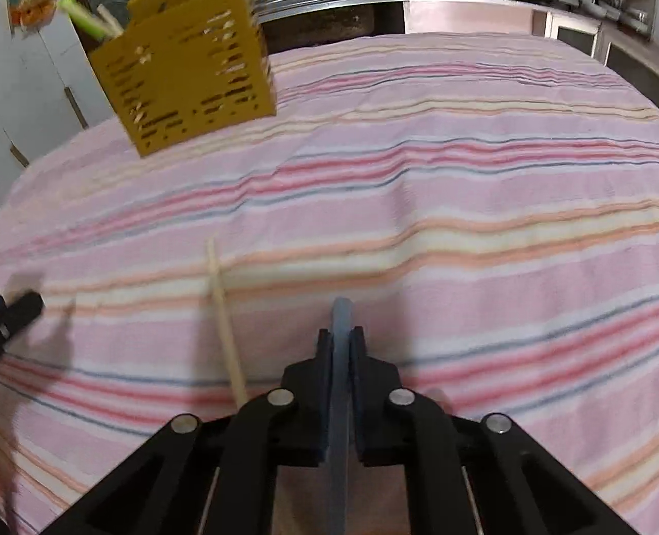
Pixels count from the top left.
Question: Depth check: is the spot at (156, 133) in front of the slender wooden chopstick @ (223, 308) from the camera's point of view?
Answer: no

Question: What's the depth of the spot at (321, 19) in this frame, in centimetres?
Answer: 77.3 cm

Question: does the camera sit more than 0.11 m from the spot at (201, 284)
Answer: yes

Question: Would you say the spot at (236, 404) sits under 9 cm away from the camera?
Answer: no

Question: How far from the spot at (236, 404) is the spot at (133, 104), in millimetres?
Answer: 274 mm

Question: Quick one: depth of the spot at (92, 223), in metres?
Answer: 0.224 m

